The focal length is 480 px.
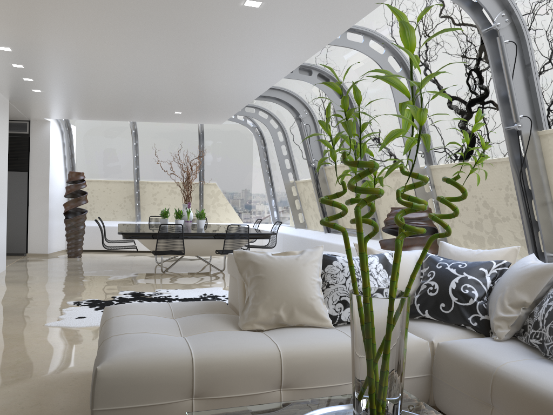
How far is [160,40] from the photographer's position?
16.3 ft

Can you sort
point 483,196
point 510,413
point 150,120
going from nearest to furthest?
1. point 510,413
2. point 483,196
3. point 150,120

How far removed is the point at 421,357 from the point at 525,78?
9.16 ft

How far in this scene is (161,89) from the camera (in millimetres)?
7132

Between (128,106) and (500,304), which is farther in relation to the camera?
(128,106)

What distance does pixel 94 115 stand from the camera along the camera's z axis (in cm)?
944

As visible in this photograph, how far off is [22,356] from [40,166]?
7.51 m

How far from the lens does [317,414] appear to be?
6.04 ft

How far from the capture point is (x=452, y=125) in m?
5.28

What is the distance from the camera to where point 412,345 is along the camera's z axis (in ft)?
9.04

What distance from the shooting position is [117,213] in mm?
11777

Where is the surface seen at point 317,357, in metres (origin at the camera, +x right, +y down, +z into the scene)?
(0.22, 0.80, 2.56)

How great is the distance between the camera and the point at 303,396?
252 cm

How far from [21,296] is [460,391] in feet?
17.9

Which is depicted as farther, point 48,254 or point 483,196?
point 48,254

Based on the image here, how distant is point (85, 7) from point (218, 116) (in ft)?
16.9

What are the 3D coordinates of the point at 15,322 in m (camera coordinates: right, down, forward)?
(-2.58, 1.14, 4.73)

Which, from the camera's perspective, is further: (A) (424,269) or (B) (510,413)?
(A) (424,269)

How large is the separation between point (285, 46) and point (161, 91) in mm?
2852

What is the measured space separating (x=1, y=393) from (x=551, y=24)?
15.9ft

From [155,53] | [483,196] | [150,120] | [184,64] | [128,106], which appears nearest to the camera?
[483,196]

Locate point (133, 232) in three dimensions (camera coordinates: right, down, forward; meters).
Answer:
(-2.14, 0.38, 7.16)

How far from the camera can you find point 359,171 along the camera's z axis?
1756 millimetres
